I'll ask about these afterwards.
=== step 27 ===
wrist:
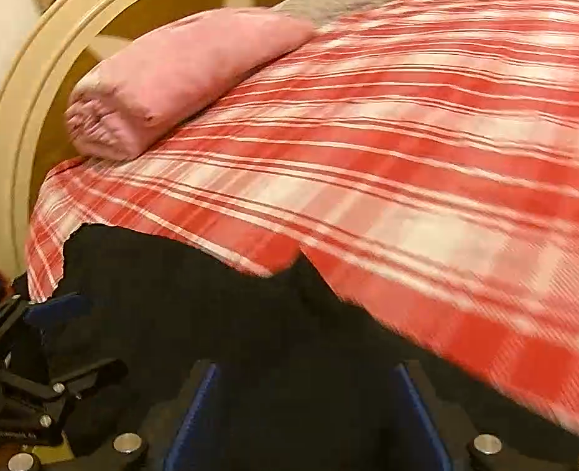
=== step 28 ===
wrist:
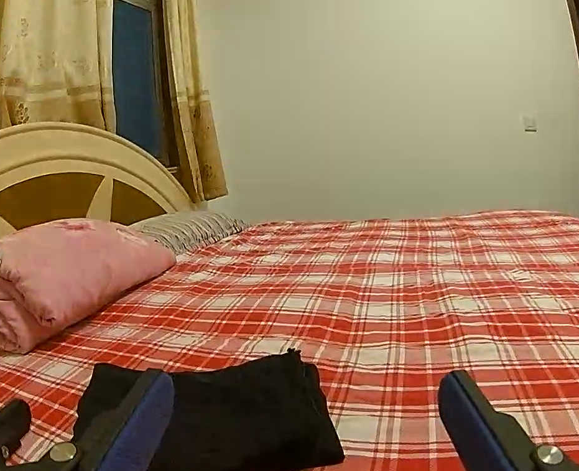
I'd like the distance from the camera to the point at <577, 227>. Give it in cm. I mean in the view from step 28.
approximately 106.9 centimeters
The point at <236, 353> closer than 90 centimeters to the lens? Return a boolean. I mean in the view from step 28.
true
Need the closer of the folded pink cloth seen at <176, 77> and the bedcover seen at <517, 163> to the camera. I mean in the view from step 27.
the bedcover
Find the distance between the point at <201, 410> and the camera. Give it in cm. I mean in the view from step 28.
approximately 39.6 centimeters
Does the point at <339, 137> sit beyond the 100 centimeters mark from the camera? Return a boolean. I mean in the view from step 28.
true
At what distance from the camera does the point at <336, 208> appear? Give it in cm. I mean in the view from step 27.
approximately 31.8 centimeters
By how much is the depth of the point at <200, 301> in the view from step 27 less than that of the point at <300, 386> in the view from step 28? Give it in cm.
15.3 centimeters
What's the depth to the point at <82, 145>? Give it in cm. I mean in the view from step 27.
approximately 84.5 centimeters
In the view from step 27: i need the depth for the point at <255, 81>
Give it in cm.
approximately 78.1 centimeters
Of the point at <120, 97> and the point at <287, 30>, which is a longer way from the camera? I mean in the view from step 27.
the point at <287, 30>
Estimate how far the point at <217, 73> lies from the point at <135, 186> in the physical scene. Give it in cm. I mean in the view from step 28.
approximately 125.6 centimeters
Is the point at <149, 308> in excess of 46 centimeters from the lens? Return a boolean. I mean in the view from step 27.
false
